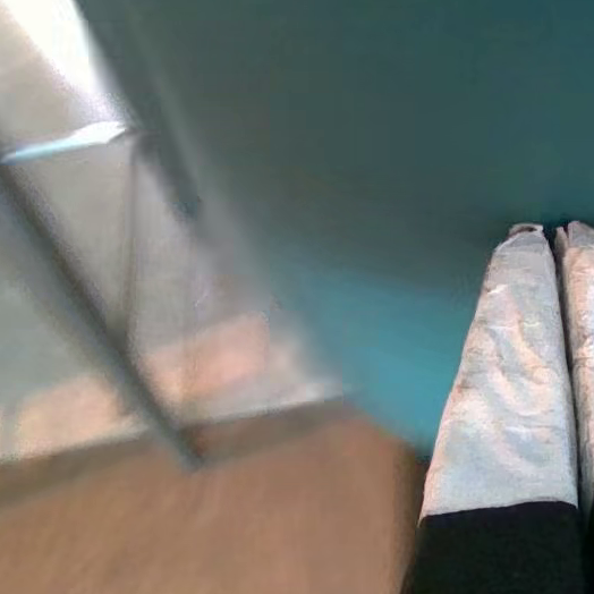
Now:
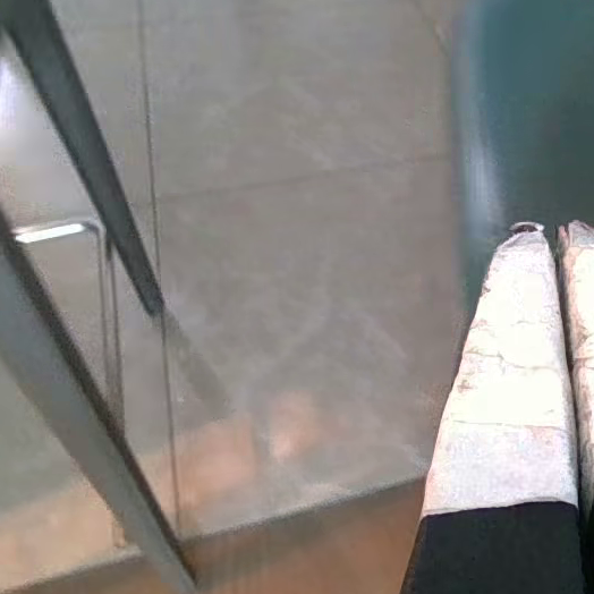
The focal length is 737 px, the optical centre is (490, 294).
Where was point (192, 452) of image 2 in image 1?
[206, 348]
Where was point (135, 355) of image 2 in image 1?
[161, 259]
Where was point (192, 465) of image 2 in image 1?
[205, 359]
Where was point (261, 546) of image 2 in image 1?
[259, 435]
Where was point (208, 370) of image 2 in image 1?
[231, 274]
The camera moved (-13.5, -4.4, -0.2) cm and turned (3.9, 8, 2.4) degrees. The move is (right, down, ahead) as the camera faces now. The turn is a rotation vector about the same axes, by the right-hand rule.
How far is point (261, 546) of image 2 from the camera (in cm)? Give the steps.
Same point in image 1: (259, 435)
Lens distortion: small
With the camera's turn undone = (259, 435) rotated by (-3.9, -8, -2.4) degrees = (143, 510)
Disparity in x = 143 − 261 = -118 px
Pixels from centre = 143 − 490 = -347 px
Depth = (focal length × move right − pixels from centre × move ahead) / disparity = (737 × (-13.5) − (-347) × (-0.2)) / (-118) = (-9949.5 − 69.4) / (-118) = -10018.9 / (-118) = 84.9 cm
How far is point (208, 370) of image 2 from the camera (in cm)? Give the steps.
Same point in image 1: (231, 274)
Lens distortion: small
With the camera's turn undone = (231, 274) rotated by (-3.9, -8, -2.4) degrees = (109, 338)
Disparity in x = 109 − 208 = -99 px
Pixels from centre = 109 − 490 = -381 px
Depth = (focal length × move right − pixels from centre × move ahead) / disparity = (737 × (-13.5) − (-381) × (-0.2)) / (-99) = (-9949.5 − 76.2) / (-99) = -10025.7 / (-99) = 101.3 cm
